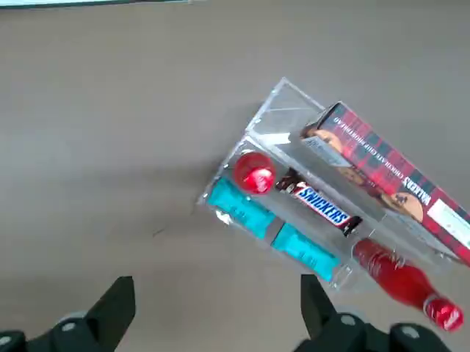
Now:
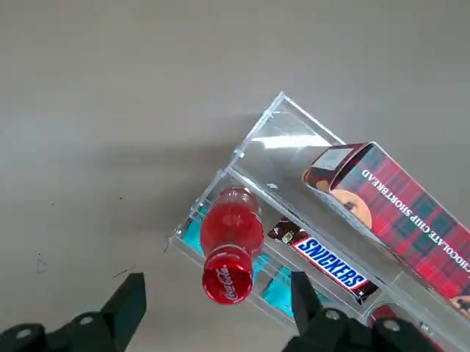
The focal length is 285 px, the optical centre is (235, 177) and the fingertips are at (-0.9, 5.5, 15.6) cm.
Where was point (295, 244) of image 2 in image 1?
[296, 193]
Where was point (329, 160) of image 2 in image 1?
[316, 119]
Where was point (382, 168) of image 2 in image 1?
[346, 116]
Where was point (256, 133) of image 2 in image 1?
[267, 106]
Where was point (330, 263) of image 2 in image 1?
[322, 205]
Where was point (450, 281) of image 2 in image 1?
[390, 184]
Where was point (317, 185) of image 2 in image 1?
[308, 133]
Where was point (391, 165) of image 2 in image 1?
[351, 114]
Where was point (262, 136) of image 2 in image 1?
[271, 108]
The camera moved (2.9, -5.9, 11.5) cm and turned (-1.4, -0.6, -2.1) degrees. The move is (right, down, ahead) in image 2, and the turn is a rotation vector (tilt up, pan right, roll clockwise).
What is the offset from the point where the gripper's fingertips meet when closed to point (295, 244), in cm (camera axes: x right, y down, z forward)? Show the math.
In image 1: (296, 193)
Lens distortion: small
Corrected for the turn = (296, 193) rotated by (1.4, 0.6, 2.1) degrees = (299, 188)
Parallax in y = 188 - 244 = -56 px
Pixels from centre = 188 - 177 = 11 px
Depth = (focal length · move down - pixels from centre · move ahead) / parallax = (285 · (-5.9) - 11 · 11.5) / (-56) = (-1681.5 - 126.5) / (-56) = -1808 / (-56) = 32.3 cm
Right of the camera = (x - centre x) · depth / focal length = (295 - 235) · 32.3 / 285 = 6.8 cm
Down from the camera = (y - centre y) · depth / focal length = (244 - 177) · 32.3 / 285 = 7.6 cm
Offset = (right, down, depth) - fingertips = (6.8, 7.6, 32.3) - (-0.9, 5.5, 15.6) = (7.7, 2.1, 16.7) cm
If I closed now, would that point be between the fingertips? no
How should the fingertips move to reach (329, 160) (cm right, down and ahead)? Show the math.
In image 1: (316, 119)
Lens distortion: small
Corrected for the turn = (316, 119) rotated by (1.4, 0.6, 2.1) degrees = (322, 115)
Parallax in y = 115 - 160 = -45 px
Pixels from centre = 115 - 177 = -62 px
Depth = (focal length · move down - pixels from centre · move ahead) / parallax = (285 · (-5.9) - (-62) · 11.5) / (-45) = (-1681.5 - (-713)) / (-45) = -968.5 / (-45) = 21.5 cm
Right of the camera = (x - centre x) · depth / focal length = (329 - 235) · 21.5 / 285 = 7.1 cm
Down from the camera = (y - centre y) · depth / focal length = (160 - 177) · 21.5 / 285 = -1.3 cm
Offset = (right, down, depth) - fingertips = (7.1, -1.3, 21.5) - (-0.9, 5.5, 15.6) = (8.0, -6.8, 5.9) cm
If I closed now, would that point be between the fingertips? no
